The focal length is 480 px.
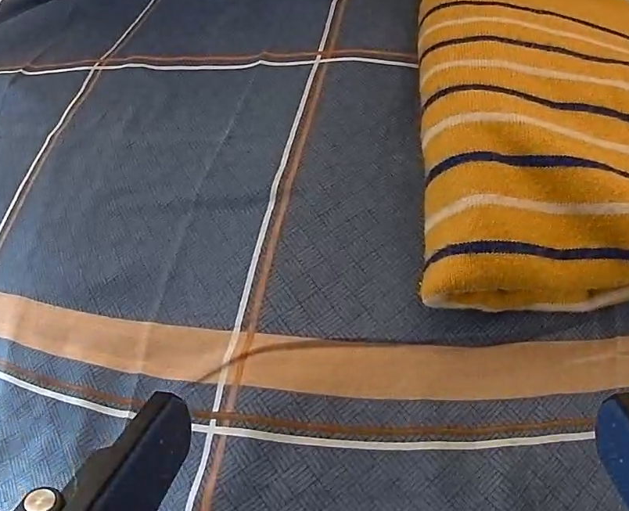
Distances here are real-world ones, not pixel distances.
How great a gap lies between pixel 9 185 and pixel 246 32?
20.5cm

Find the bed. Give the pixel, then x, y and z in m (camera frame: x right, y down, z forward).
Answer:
(241, 214), at (-0.038, -0.021, 0.248)

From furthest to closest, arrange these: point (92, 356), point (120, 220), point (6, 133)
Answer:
1. point (6, 133)
2. point (120, 220)
3. point (92, 356)

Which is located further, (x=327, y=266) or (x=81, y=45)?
(x=81, y=45)

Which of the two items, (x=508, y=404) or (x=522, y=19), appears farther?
(x=522, y=19)

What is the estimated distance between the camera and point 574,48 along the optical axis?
22.1cm

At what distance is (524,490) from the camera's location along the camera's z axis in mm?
163

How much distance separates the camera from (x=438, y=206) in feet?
0.664

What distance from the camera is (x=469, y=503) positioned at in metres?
0.164

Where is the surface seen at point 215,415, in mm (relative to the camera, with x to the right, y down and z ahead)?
(-44, 67, 194)

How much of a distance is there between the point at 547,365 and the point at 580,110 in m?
0.125

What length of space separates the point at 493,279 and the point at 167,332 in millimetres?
147

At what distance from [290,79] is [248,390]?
0.657ft

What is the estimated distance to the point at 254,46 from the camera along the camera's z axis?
0.325m

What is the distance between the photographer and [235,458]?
18.2 cm

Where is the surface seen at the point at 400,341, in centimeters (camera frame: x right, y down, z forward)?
(3.7, 3.8, 20.5)

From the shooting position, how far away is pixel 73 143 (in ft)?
0.979

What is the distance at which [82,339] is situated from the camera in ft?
0.729
